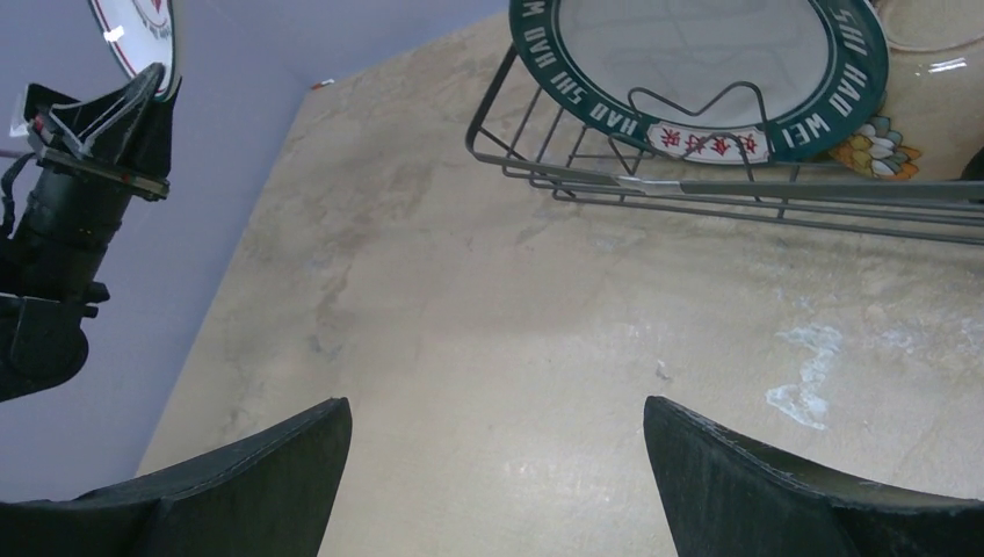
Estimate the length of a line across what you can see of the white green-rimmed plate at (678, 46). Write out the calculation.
True span: about 20.0 cm
Edge pixels: (537, 82), (885, 82)
Span in the image = 885 - 537 = 348 px
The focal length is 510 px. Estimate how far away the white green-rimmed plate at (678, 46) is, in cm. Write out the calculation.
Depth = focal length * true span / span in the image = 510 * 20.0 / 348 = 29.3 cm
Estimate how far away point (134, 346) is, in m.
0.674
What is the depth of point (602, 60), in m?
0.322
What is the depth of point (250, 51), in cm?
80.8
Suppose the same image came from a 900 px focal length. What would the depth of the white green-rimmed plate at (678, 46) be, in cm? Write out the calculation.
Depth = focal length * true span / span in the image = 900 * 20.0 / 348 = 51.7 cm
